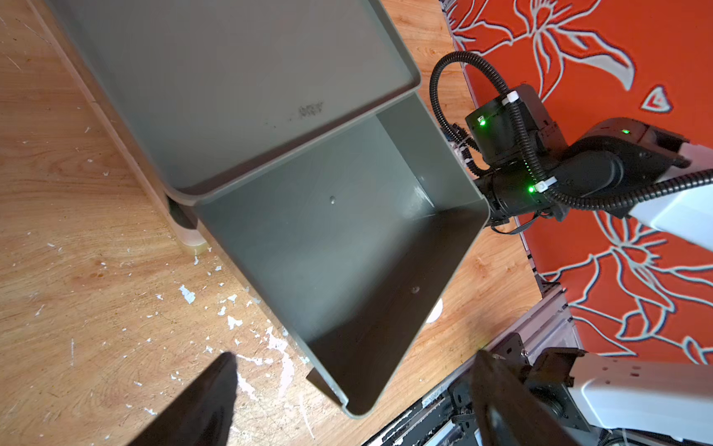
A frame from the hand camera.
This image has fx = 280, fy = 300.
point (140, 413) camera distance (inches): 10.5
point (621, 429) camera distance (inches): 13.0
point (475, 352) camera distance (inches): 19.4
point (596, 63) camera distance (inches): 20.6
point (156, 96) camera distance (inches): 5.1
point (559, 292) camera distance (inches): 26.1
